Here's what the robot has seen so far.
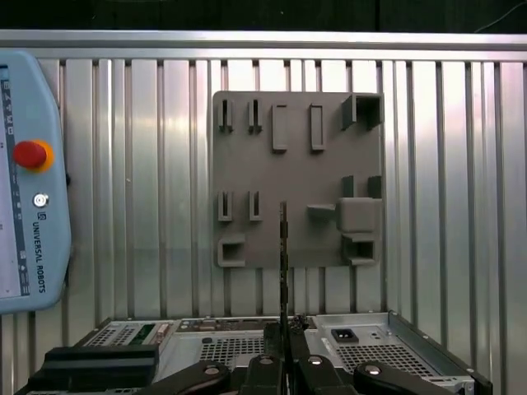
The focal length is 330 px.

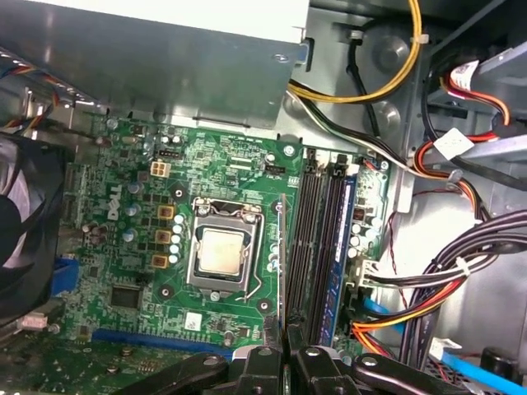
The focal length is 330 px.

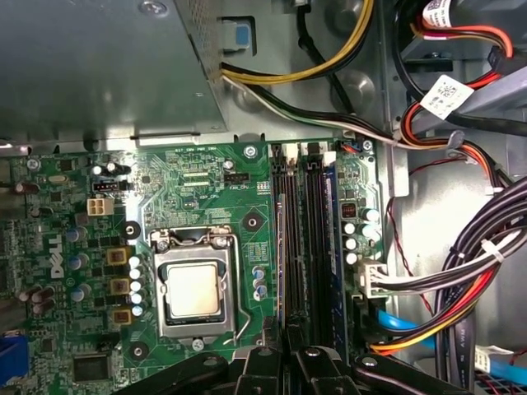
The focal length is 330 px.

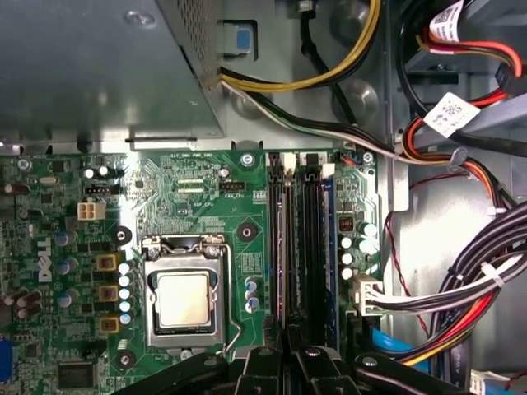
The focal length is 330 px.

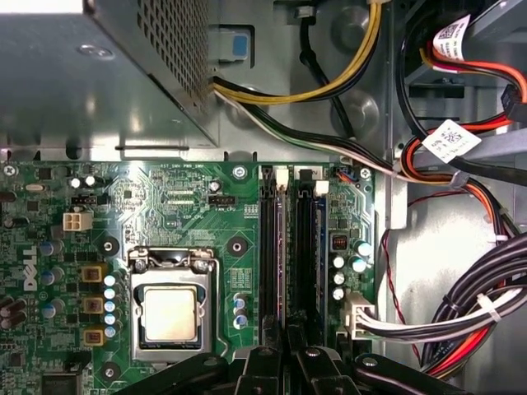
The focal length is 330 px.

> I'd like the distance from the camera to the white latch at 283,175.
6.8 inches
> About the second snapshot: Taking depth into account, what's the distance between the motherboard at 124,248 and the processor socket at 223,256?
2.9 inches
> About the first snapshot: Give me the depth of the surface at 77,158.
15.6 inches
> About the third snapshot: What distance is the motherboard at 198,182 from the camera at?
7.9 inches
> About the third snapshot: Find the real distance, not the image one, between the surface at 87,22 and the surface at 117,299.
6.5 inches
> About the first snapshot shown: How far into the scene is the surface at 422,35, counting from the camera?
16.6 inches
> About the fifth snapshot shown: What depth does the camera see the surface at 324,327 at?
6.6 inches
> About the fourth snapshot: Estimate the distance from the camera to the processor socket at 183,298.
7.5 inches
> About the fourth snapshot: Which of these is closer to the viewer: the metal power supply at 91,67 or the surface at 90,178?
the metal power supply at 91,67
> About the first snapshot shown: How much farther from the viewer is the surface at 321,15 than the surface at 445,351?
37.4 inches
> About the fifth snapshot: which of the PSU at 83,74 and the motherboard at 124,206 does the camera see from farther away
the motherboard
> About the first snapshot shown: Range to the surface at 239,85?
16.0 inches
